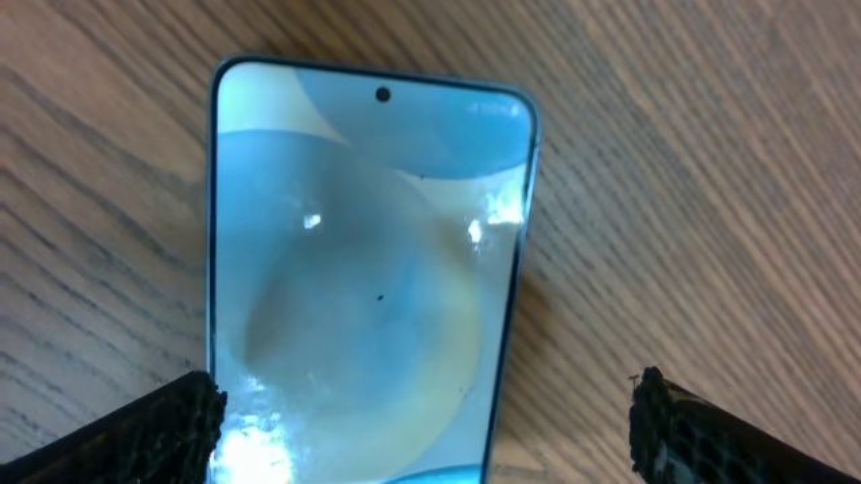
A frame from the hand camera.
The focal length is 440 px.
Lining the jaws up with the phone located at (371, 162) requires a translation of 13 mm to the left and 44 mm up.
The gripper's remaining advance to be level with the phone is 29 mm.
